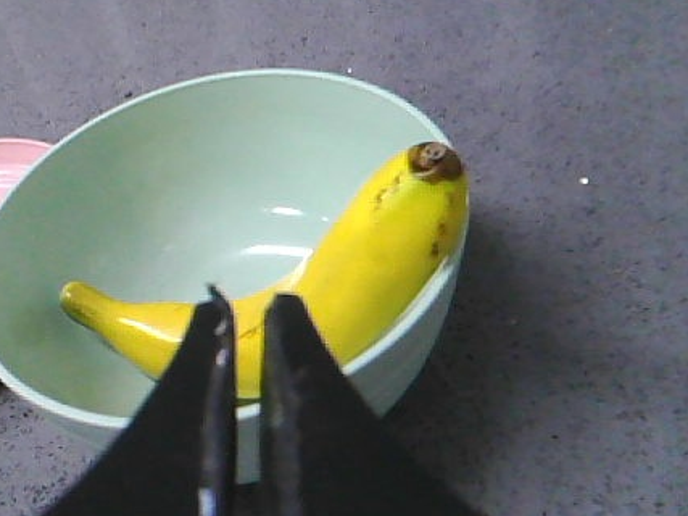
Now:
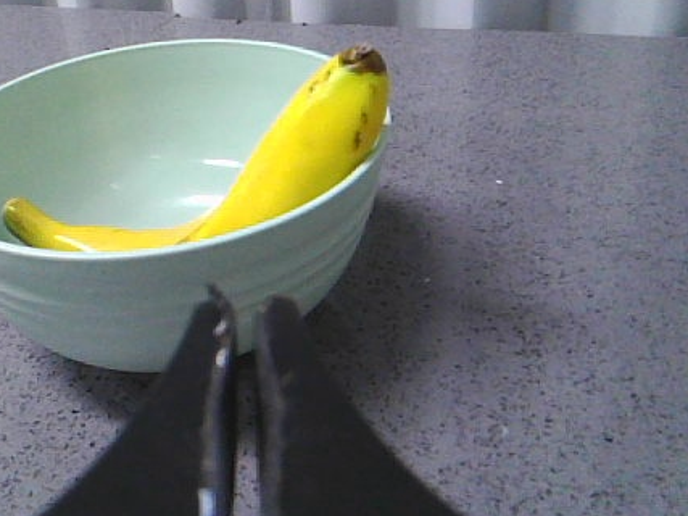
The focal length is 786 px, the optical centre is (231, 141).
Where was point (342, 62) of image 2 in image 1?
[412, 166]
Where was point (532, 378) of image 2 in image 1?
[638, 448]
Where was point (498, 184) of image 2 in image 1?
[583, 184]
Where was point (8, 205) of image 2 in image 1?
[65, 291]
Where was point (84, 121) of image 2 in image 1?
[130, 172]
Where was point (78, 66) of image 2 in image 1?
[116, 117]
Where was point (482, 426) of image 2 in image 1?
[587, 514]
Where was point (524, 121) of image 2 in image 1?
[605, 92]
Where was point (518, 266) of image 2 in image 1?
[612, 298]
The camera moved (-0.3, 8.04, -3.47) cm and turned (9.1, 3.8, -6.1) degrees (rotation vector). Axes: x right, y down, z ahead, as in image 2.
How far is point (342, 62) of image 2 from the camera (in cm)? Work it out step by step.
Same point in image 1: (412, 166)
Lens distortion: small
Without the rotation = (412, 166) rotated by (-9.1, -3.8, 6.1) degrees = (350, 308)
Parallax in y = 308 - 62 = 246 px
Pixels from centre = 308 - 141 = 167 px
Depth = (focal length * move down - pixels from centre * move ahead) / parallax = (786 * 8.04 - 167 * (-3.47)) / 246 = (6319.44 - (-579.49)) / 246 = 6898.93 / 246 = 28.0 cm
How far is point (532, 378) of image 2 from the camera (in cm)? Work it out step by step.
Same point in image 1: (638, 448)
Lens distortion: small
Without the rotation = (638, 448) rotated by (-9.1, -3.8, 6.1) degrees = (561, 632)
Parallax in y = 632 - 378 = 254 px
Pixels from centre = 632 - 141 = 491 px
Depth = (focal length * move down - pixels from centre * move ahead) / parallax = (786 * 8.04 - 491 * (-3.47)) / 254 = (6319.44 - (-1703.77)) / 254 = 8023.21 / 254 = 31.6 cm
